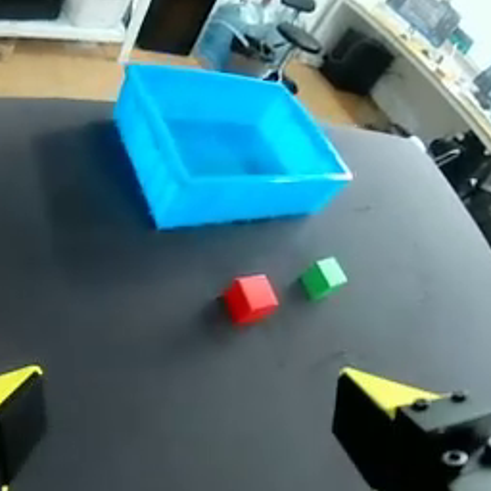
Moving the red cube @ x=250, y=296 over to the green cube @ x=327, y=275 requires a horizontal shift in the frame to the right.
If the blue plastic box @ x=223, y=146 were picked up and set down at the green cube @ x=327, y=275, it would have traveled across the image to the right.
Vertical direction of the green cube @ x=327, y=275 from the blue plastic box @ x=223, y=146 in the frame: down
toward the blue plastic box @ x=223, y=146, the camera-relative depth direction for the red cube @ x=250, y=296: farther
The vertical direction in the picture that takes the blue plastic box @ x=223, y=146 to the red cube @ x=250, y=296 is down.
